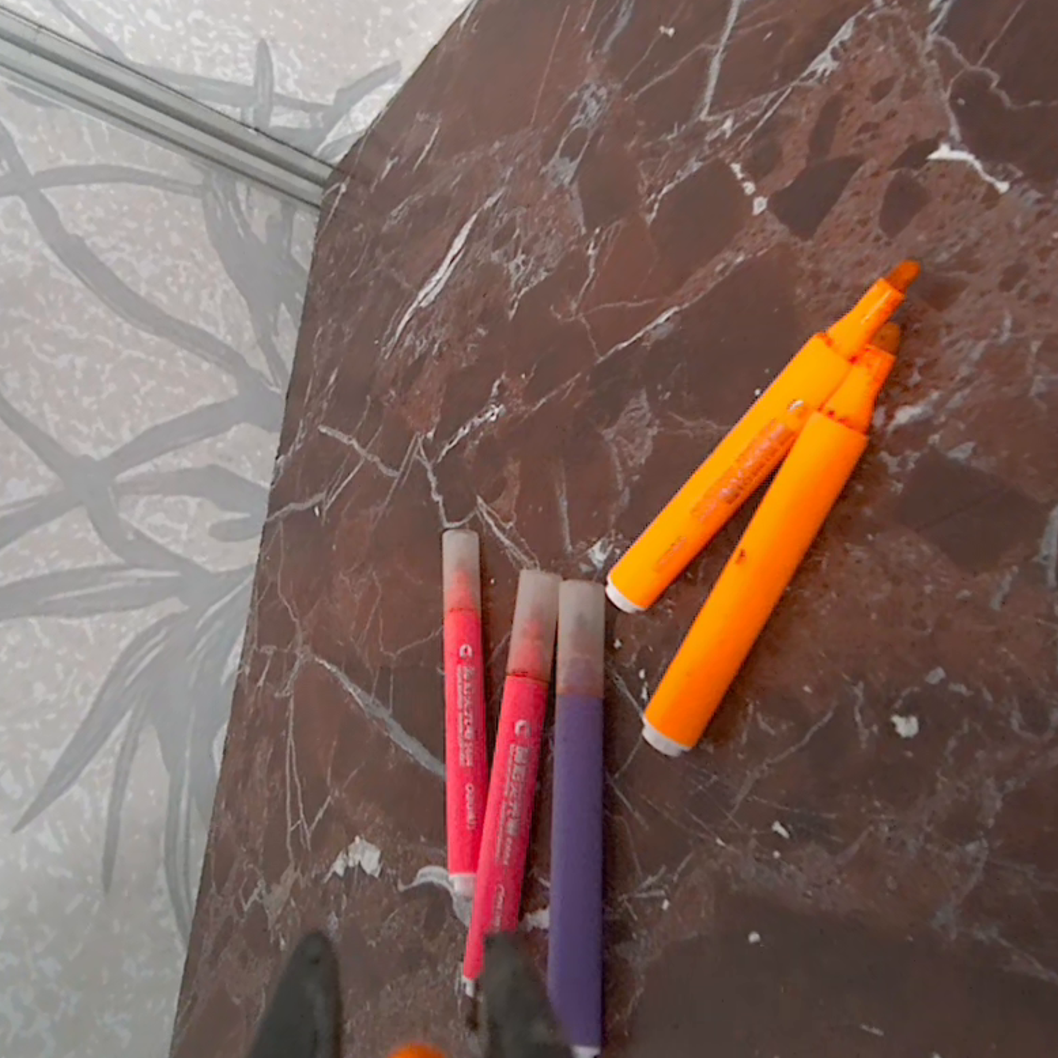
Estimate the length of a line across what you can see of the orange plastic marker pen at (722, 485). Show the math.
True size ≈ 12.1 cm
Opposite edges: (619, 606), (913, 262)
Size in pixels = sqrt((913 - 619)^2 + (606 - 262)^2) = 453 px
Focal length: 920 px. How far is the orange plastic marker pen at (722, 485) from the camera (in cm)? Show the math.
Depth = focal length * true size / size in pixels = 920 * 12.1 / 453 = 24.6 cm
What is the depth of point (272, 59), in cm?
69.7
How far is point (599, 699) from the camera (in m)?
0.295
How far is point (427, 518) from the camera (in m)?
0.444
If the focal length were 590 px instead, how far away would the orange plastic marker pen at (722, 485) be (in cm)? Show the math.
Depth = focal length * true size / size in pixels = 590 * 12.1 / 453 = 15.8 cm
